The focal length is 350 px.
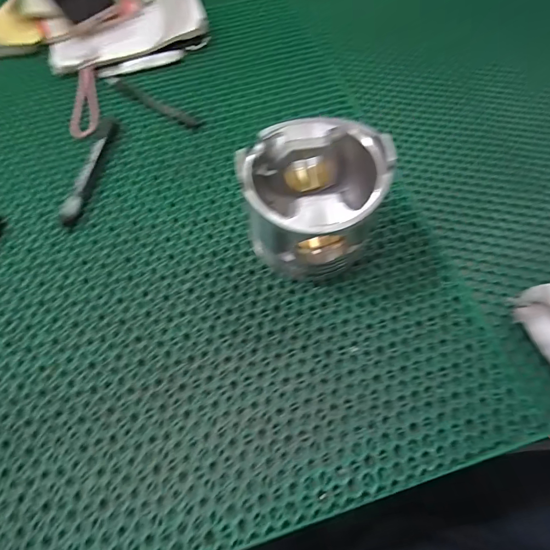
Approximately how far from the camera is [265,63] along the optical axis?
0.450m

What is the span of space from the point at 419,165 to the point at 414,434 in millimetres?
270

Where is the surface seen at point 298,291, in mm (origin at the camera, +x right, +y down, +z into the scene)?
(21, 15, 317)

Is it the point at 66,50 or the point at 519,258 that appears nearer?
the point at 519,258

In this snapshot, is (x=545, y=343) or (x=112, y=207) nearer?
(x=545, y=343)

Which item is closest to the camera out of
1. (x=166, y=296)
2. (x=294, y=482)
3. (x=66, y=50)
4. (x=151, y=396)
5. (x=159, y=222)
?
(x=294, y=482)

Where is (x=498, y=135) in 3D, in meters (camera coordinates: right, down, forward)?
(0.255, -0.159, 0.395)

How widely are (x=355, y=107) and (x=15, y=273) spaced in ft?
1.329

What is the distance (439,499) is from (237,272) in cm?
33.7

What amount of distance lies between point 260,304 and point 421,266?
0.155 metres

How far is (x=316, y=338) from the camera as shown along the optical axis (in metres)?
0.299

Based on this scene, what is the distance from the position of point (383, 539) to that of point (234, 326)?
0.300 metres

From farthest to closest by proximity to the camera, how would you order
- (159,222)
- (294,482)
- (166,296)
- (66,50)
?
1. (66,50)
2. (159,222)
3. (166,296)
4. (294,482)

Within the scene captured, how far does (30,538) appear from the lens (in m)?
0.246

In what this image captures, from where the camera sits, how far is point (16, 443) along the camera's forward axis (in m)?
0.270

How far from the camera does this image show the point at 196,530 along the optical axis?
0.804ft

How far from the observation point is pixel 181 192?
14.50 inches

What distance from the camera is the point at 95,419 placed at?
277 millimetres

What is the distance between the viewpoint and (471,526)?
37.5cm

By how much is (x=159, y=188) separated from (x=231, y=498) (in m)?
0.296

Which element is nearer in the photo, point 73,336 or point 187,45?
point 73,336

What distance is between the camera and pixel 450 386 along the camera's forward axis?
0.920ft

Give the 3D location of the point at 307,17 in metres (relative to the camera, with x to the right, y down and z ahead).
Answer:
(0.045, -0.357, 0.483)
